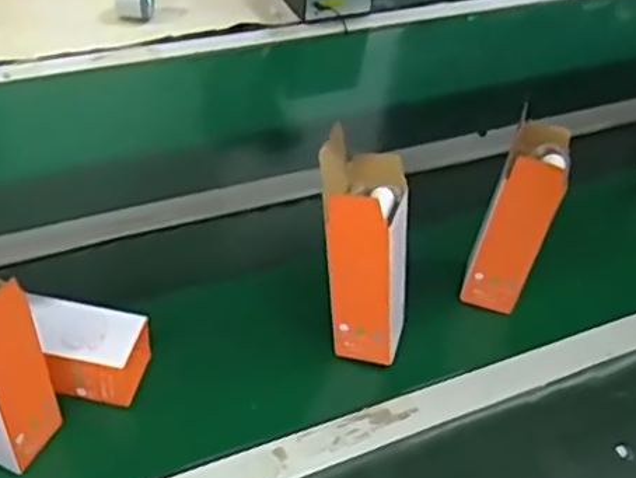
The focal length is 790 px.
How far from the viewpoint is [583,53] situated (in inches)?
71.29

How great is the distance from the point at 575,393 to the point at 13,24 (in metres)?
0.983

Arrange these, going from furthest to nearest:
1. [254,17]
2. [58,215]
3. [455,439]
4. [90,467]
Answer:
[58,215] > [254,17] > [90,467] > [455,439]

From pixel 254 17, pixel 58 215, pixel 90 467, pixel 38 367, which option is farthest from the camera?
pixel 58 215

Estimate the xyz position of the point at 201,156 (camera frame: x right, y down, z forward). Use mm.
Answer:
(-292, -207, 1977)

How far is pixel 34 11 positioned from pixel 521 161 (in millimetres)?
878

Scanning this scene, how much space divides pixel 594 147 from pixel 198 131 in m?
0.984

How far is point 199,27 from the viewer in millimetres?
1256

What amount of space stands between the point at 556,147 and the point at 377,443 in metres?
0.331

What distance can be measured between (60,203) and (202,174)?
0.356 metres

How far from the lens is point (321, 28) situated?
1.292 metres

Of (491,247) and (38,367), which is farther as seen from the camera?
(491,247)

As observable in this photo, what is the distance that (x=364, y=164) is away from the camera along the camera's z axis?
72.6 cm

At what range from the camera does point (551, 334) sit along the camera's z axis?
124.3cm

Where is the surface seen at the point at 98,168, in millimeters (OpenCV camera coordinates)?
(-524, -168, 1896)

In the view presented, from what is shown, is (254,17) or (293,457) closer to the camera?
(293,457)

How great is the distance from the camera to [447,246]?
0.927 m

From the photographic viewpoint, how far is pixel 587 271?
116.9 cm

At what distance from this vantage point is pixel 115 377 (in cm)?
71.1

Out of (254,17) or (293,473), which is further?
(254,17)

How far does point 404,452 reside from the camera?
29.05 inches

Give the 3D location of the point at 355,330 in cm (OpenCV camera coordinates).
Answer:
(3.6, 8.8, 77.1)

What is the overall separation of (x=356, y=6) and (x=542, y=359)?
0.745 m
